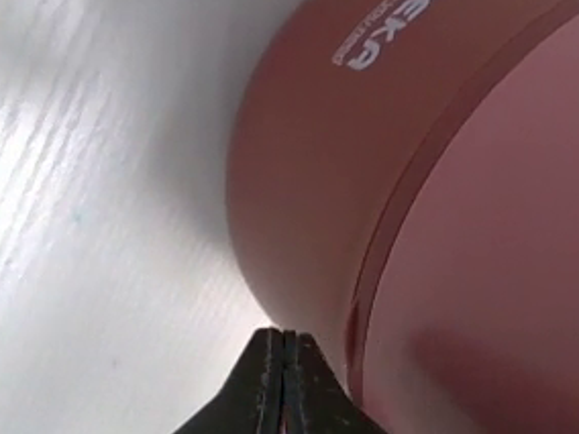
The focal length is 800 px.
the spot at pixel (x=502, y=202) distance to camera (centimeters) ... 13.5
depth at the spot at pixel (x=317, y=84) (centimeters) ... 19.7
the spot at pixel (x=27, y=265)/the spot at pixel (x=178, y=355) farther from lens ... spot at pixel (x=178, y=355)
point-to-point distance the spot at pixel (x=502, y=202)–the spot at pixel (x=317, y=84) (centimeters) ... 7.5
depth offset the spot at pixel (x=367, y=66) relative to the spot at pixel (x=227, y=400) (centimeters) ... 7.6
depth of the spot at pixel (x=237, y=424) (centimeters) ... 9.7
point-to-point distance the spot at pixel (x=27, y=265)–the spot at pixel (x=237, y=424) (centimeters) ... 14.6
